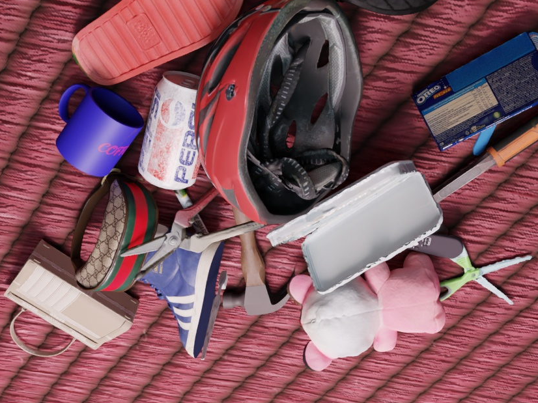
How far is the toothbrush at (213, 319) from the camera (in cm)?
79.6
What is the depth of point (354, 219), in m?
0.724
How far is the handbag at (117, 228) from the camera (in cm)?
80.6
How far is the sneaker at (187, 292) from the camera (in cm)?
87.3
